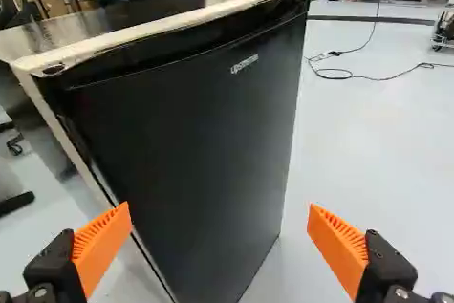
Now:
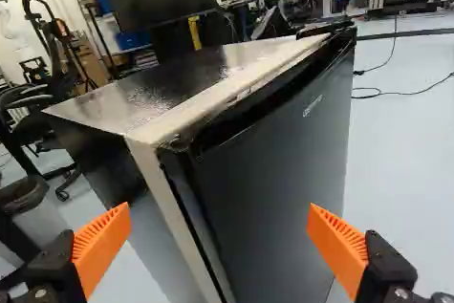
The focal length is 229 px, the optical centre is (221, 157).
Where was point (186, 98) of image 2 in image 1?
[97, 36]
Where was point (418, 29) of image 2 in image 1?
[399, 16]
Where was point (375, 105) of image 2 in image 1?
[343, 87]
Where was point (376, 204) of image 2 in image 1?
[325, 179]
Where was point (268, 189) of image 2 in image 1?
[182, 142]
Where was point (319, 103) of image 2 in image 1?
[254, 63]
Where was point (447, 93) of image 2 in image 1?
[411, 83]
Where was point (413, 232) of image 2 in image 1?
[351, 206]
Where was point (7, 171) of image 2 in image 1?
out of view
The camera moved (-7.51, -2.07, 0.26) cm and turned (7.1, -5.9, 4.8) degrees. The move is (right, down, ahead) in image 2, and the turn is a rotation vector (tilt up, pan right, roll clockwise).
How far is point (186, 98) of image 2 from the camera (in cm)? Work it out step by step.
In image 1: (97, 36)
Lens distortion: small
Without the rotation = (97, 36) rotated by (-7.1, 5.9, -4.8) degrees = (124, 84)
Shift in x = 124 − 186 = -62 px
Pixels from centre = 124 − 221 = -97 px
Depth = (focal length × move right − pixels from centre × move ahead) ÷ shift = (229 × (-7.51) − (-97) × 0.26) ÷ (-62) = (-1719.79 − (-25.22)) ÷ (-62) = -1694.57 ÷ (-62) = 27.3 cm
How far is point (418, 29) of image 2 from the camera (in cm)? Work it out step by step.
In image 1: (399, 16)
Lens distortion: too large to triangulate
Depth by eye ≈ 354.6 cm
